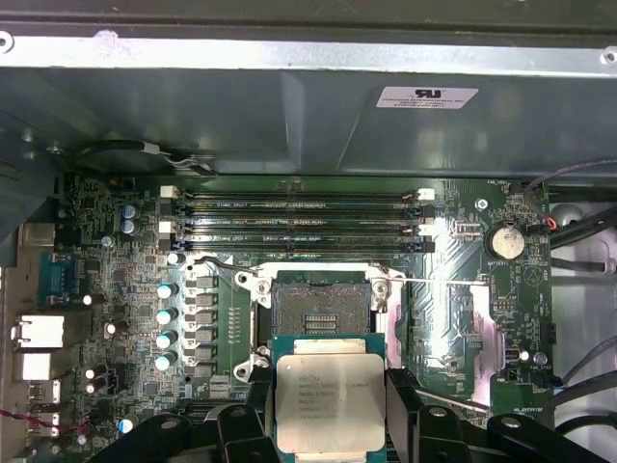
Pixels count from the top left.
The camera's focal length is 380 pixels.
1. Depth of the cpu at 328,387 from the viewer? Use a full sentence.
From the viewpoint of this photo, the cpu at 328,387 is 144 mm away.
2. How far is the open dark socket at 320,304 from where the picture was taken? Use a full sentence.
The distance from the camera to the open dark socket at 320,304 is 230 mm.
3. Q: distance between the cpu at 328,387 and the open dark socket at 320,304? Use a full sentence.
The distance from the cpu at 328,387 to the open dark socket at 320,304 is 87 mm.
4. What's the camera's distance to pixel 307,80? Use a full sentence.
Pixel 307,80 sits 115 mm from the camera.
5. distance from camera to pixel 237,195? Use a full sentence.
The estimated depth of pixel 237,195 from the camera is 235 mm.
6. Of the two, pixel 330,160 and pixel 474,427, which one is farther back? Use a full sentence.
Between pixel 474,427 and pixel 330,160, the one that lies farther from the camera is pixel 330,160.
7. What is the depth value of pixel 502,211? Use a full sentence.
The camera depth at pixel 502,211 is 239 mm.
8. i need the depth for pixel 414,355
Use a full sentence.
Pixel 414,355 has a depth from the camera of 233 mm.
